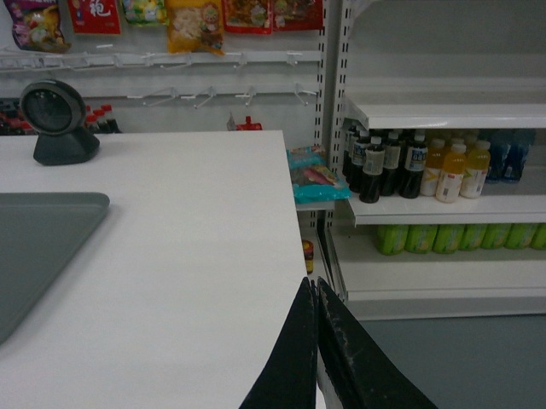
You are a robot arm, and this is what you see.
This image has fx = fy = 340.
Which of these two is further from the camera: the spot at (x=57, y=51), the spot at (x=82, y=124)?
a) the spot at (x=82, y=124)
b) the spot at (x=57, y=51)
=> b
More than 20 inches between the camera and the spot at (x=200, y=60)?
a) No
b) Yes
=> b
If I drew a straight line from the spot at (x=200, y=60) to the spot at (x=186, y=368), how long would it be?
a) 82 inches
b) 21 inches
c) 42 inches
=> c
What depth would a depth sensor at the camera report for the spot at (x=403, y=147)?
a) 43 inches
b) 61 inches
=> a
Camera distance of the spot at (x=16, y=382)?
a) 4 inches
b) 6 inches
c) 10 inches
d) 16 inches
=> c
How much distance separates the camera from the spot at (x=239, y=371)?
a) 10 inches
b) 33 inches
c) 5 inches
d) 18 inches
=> a
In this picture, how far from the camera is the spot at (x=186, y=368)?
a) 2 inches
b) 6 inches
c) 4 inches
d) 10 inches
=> d
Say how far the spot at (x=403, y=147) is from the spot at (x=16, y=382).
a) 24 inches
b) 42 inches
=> b
